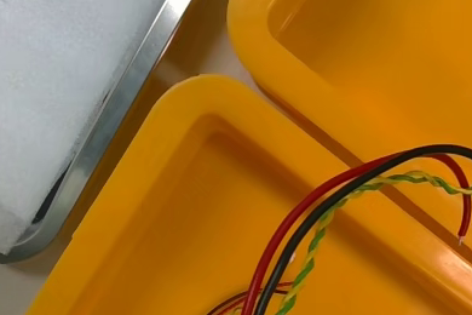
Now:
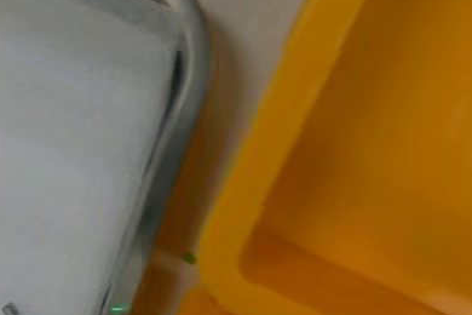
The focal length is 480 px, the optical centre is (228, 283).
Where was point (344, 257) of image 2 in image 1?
[351, 105]
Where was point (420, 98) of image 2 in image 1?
out of view
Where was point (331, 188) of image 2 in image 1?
[352, 29]
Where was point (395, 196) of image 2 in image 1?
[409, 51]
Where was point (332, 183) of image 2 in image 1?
[354, 24]
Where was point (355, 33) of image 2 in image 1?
out of view
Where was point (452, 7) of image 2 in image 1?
out of view
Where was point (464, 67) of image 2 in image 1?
out of view
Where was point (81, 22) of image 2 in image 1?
out of view
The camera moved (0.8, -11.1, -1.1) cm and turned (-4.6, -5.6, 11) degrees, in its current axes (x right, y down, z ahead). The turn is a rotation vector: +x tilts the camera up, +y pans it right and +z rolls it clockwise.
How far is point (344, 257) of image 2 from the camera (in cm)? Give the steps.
Match in image 1: (351, 105)
Lens distortion: small
Corrected for the turn = (351, 105) rotated by (4.6, 5.6, -11) degrees = (365, 28)
Shift in y = 28 - 257 = -229 px
Pixels from centre = 28 - 283 = -255 px
Depth = (focal length * move down - pixels from centre * move ahead) / shift = (480 * (-11.1) - (-255) * (-1.1)) / (-229) = (-5328 - 280.5) / (-229) = -5608.5 / (-229) = 24.5 cm
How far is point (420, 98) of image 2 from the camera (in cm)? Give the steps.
Match in image 1: out of view, so can't triangulate
Estimated depth ≈ 21.3 cm
